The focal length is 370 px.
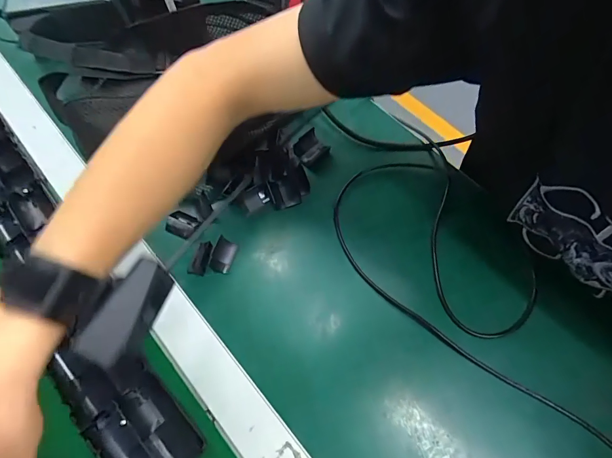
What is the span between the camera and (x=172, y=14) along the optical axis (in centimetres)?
41.4

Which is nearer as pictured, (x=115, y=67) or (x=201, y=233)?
(x=201, y=233)

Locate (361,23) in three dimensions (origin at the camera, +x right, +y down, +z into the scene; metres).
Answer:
(0.034, -0.126, 0.226)

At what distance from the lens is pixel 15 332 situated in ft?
0.693

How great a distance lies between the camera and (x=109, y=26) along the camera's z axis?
43.7 centimetres

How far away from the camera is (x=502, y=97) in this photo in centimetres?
31.4

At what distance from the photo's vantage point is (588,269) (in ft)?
0.986

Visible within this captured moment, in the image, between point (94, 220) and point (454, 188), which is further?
point (454, 188)

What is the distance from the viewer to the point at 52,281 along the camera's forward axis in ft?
0.724

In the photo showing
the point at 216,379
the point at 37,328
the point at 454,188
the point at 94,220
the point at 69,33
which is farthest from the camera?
the point at 69,33

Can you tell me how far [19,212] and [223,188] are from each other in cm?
20.9

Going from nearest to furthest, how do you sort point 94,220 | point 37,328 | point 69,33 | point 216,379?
1. point 37,328
2. point 94,220
3. point 216,379
4. point 69,33

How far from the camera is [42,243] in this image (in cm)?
24.1

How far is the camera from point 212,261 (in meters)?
0.361

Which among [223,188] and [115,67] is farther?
[115,67]

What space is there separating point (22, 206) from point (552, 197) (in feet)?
1.591

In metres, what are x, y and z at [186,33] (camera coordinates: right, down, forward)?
(-0.145, -0.236, 0.445)

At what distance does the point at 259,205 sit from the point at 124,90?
229mm

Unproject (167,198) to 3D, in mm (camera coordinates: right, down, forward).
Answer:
(-106, -23, 281)

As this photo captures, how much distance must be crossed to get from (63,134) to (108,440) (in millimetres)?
327

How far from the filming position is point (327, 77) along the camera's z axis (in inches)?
9.84

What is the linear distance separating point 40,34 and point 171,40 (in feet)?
0.487

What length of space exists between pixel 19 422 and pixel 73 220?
125 mm
